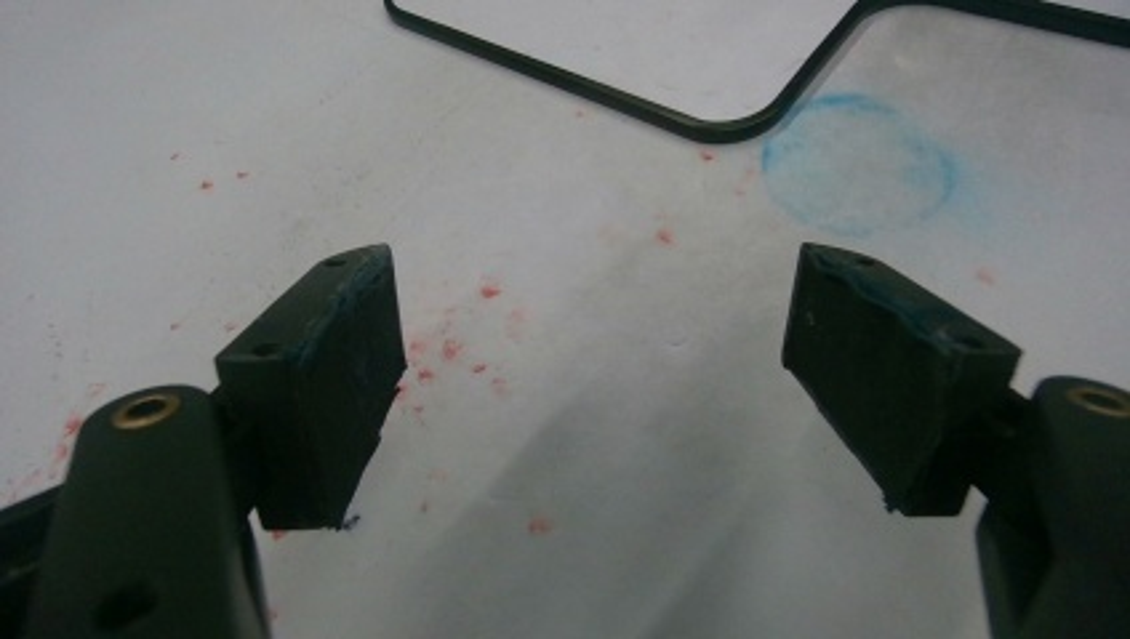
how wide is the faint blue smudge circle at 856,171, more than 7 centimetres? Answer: no
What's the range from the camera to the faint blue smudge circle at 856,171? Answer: 14.6 centimetres
